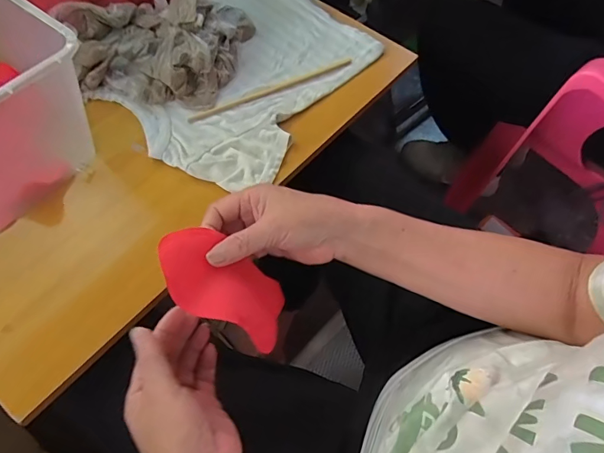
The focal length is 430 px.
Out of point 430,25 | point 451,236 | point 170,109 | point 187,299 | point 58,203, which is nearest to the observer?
point 187,299

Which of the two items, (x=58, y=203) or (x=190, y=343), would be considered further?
(x=58, y=203)

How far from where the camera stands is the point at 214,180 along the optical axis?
461mm

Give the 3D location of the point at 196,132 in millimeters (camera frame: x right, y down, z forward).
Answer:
(-121, -108, 493)

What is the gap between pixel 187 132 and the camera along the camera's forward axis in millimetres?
492

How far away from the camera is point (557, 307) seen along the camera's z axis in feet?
1.156

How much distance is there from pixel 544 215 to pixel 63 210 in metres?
1.083

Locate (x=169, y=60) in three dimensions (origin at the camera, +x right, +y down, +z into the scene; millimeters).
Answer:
(-153, -192, 497)

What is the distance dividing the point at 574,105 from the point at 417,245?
0.459 metres

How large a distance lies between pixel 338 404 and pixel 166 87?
41.0 centimetres

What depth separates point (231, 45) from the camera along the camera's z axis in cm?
54.9

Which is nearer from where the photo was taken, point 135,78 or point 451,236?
point 451,236

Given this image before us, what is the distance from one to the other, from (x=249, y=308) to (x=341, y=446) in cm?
19.7

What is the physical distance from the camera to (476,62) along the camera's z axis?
80.3 centimetres

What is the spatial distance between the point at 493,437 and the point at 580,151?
24.60 inches

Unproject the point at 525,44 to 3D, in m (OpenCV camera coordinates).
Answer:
(0.375, -0.306, 0.723)

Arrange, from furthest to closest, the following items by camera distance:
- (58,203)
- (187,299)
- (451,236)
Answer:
(58,203)
(451,236)
(187,299)

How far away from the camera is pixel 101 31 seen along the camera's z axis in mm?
555

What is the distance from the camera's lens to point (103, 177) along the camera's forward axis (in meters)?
0.471

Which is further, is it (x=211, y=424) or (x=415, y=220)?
(x=415, y=220)

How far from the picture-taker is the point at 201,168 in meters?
0.463

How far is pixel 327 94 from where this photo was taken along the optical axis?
53.5 centimetres

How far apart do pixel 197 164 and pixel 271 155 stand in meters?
0.082
